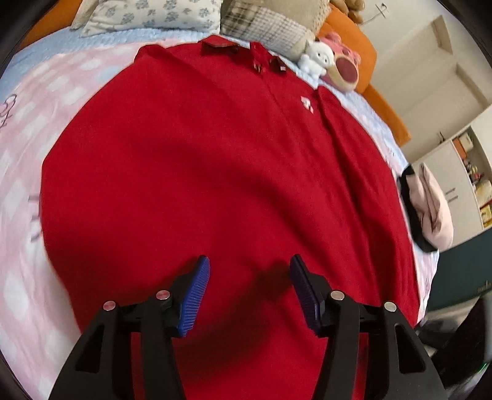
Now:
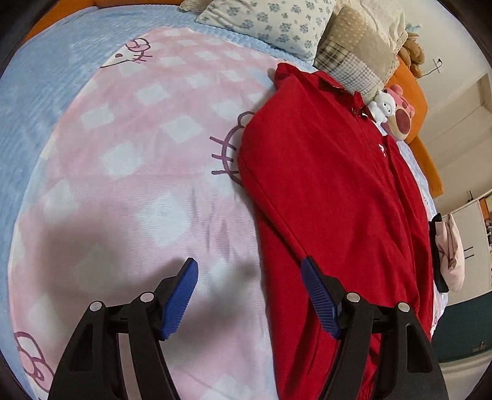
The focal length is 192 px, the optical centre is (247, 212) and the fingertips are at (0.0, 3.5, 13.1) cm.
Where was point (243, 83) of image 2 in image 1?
[81, 99]
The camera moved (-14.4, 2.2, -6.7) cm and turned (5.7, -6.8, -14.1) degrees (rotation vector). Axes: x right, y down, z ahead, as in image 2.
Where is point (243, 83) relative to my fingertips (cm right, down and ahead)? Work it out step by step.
In image 1: (81, 99)
Lens distortion: too large to triangulate
Depth: about 23.8 cm
Right of the camera: about -0.6 cm
Down from the camera: about -19.1 cm
From the fingertips = (right, down, depth) - fingertips = (-0.6, -19.1, 23.8) - (0.0, 3.5, 13.1) = (-0.6, -22.6, 10.7) cm
Between the fingers? no
